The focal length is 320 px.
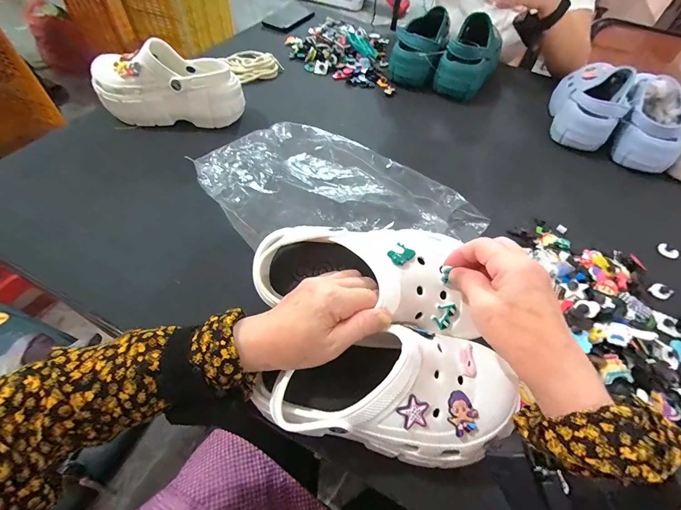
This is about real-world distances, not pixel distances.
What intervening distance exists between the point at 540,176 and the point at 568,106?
16.9 centimetres

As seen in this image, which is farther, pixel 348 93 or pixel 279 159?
pixel 348 93

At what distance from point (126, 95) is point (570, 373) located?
2.282 ft

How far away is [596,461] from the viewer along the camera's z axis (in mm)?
185

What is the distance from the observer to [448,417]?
26.3cm

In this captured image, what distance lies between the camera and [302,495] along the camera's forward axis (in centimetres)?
49.7

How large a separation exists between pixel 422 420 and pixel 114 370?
0.790 ft

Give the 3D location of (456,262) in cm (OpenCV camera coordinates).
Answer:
(10.4, 0.7, 29.0)

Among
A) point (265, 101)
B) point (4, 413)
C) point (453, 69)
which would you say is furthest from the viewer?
point (453, 69)

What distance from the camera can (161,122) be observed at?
0.571 metres

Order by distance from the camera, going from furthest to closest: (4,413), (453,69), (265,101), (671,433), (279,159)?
(453,69)
(265,101)
(279,159)
(4,413)
(671,433)

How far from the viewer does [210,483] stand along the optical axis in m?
0.470

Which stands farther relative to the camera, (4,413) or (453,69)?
(453,69)

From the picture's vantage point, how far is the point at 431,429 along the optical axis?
0.259m

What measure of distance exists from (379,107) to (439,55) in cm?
17.3

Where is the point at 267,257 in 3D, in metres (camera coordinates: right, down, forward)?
(-0.073, 0.002, 0.321)

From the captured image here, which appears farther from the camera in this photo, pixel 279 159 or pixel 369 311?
pixel 279 159

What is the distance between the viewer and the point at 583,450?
0.620ft

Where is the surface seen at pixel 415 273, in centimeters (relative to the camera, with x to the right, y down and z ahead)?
(7.0, 1.8, 30.1)

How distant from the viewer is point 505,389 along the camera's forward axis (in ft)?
0.899

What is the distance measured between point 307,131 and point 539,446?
0.427m

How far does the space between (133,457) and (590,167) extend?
133.1 centimetres

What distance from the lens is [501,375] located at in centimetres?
27.9
